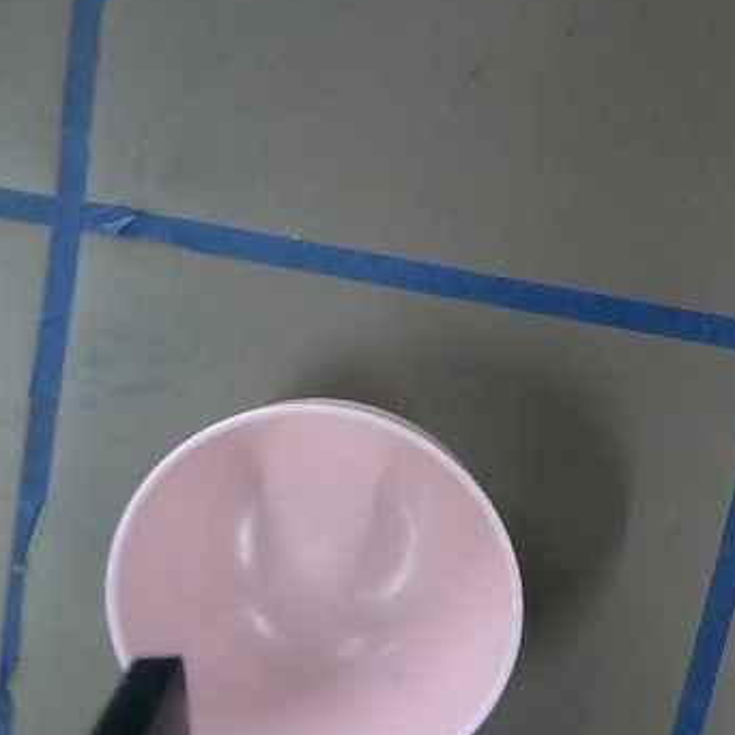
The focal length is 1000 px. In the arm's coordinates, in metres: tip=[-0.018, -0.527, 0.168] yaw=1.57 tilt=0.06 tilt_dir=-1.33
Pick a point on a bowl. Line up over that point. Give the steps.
Bowl: pixel (312, 553)
Going straight down, the gripper lands at: (479, 430)
Offset right in the image ≈ -0.057 m
Offset up in the image ≈ -0.042 m
Image right, in the arm's axes = (cos(yaw), sin(yaw)) = (cos(1.57), sin(1.57)) = (0.001, 1.000)
Image up, in the arm's axes = (-sin(yaw), cos(yaw)) = (-1.000, 0.001)
Move = offset right × image right + offset up × image up = -0.057 × (0.001, 1.000) + (-0.042) × (-1.000, 0.001) = (0.042, -0.057) m
Target = tip + move = (-0.018, -0.527) + (0.042, -0.057) = (0.024, -0.584) m
Length of the move = √(0.042² + (-0.057)²) = 0.071 m
Already lined up (within 0.02 m)? 0.071 ≥ 0.02, so no
